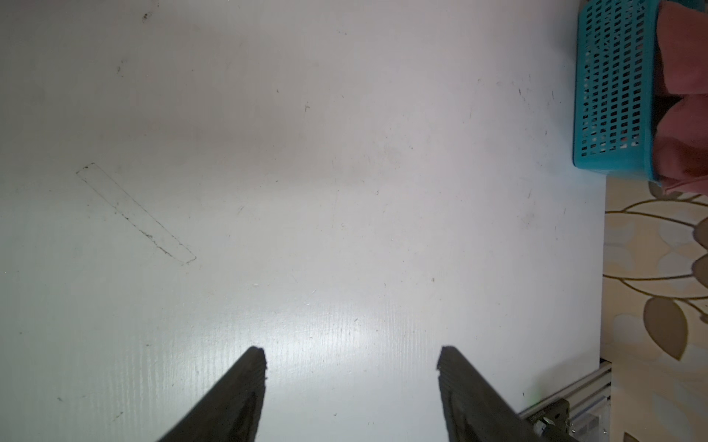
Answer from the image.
<question>distance from camera to the surface at 619,242?</question>
<answer>55.7 centimetres</answer>
<question>how far away is the surface at 639,353 from the camera in this shot</question>
<answer>52.9 centimetres</answer>
<question>which is nearer, the surface at 640,319 or the surface at 206,244</question>
<answer>The surface at 206,244</answer>
<question>Along the viewing direction, how far away is the surface at 360,337?</question>
<answer>26.9 centimetres</answer>
<question>What's the 3D distance the surface at 360,337 to the surface at 206,244?</question>
<answer>17.6 centimetres</answer>
<question>The surface at 403,245 — depth?</question>
<answer>29.1 centimetres</answer>
<question>Estimate depth: the surface at 452,131.</question>
<answer>32.4 centimetres</answer>
<question>Can you estimate how far the surface at 452,131 is from the surface at 619,242?</question>
<answer>54.9 centimetres</answer>
